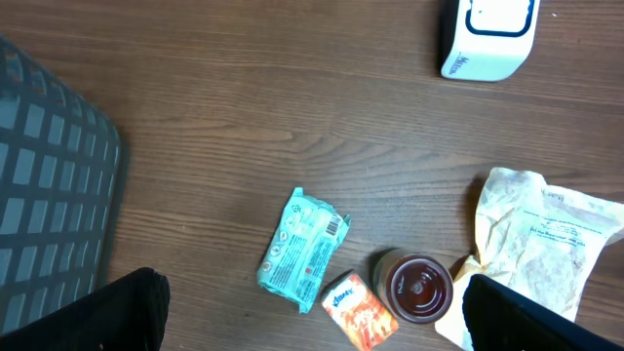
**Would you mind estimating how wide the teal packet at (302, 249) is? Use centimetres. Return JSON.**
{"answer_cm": 6.9}

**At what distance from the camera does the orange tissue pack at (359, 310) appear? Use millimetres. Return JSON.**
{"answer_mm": 345}

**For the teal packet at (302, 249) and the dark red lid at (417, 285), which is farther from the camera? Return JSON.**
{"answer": "teal packet"}

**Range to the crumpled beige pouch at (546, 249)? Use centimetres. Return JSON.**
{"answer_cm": 32.9}

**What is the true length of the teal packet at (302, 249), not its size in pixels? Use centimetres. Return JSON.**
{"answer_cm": 11.5}

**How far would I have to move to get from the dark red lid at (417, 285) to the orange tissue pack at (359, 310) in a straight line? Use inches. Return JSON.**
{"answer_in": 3.2}

